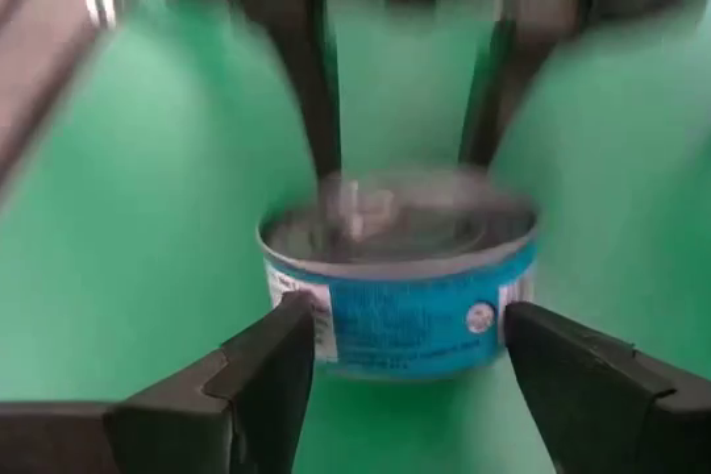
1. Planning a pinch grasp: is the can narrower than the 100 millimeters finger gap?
Yes
